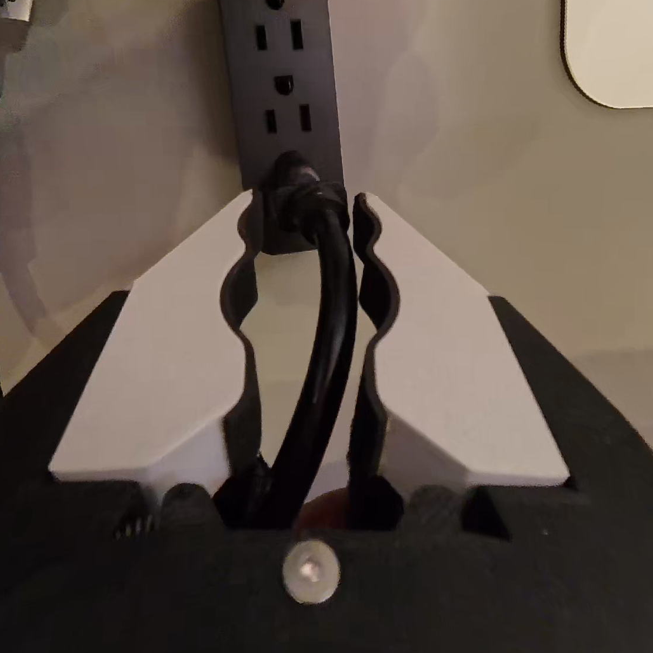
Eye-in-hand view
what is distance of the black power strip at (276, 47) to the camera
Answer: Roughly 15.2 centimeters.
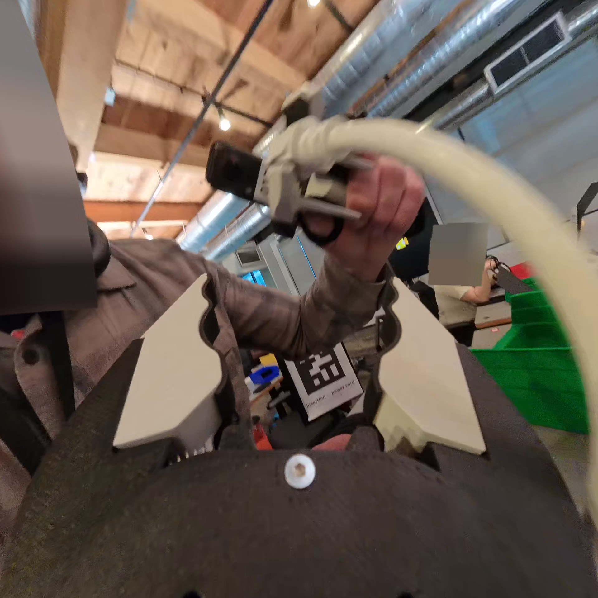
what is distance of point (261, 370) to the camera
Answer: Roughly 251.0 centimeters.
